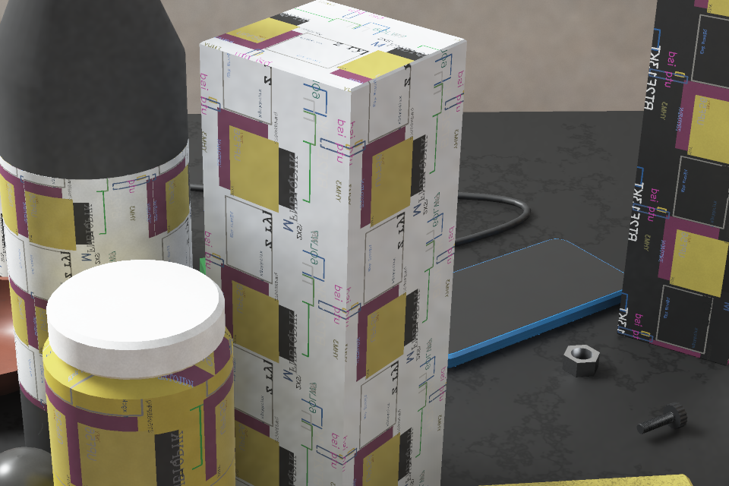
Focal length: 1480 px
Of the two, the surface at (442, 40) and the phone seen at (526, 297), the farther is the phone seen at (526, 297).
The camera is separated from the nut seen at (581, 361) by 722 mm.
Measured from the camera, the surface at (580, 355) is 735 mm away.
The camera depth at the jar seen at (140, 378) is 502 mm.
The surface at (298, 327) sits 559 mm from the camera.
The surface at (389, 438) appears at a camera distance of 593 mm.
